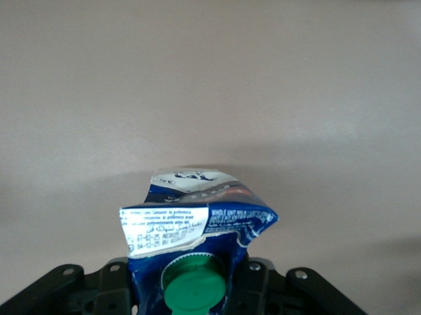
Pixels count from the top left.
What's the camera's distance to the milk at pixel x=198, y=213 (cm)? 10.5 cm.
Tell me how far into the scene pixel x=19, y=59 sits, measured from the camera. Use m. 0.339 m.
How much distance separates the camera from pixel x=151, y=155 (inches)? 14.1 in.
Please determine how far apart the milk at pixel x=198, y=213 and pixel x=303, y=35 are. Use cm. 36.8 cm.
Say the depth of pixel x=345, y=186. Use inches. 15.2 in.
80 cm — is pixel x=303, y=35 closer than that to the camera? Yep.
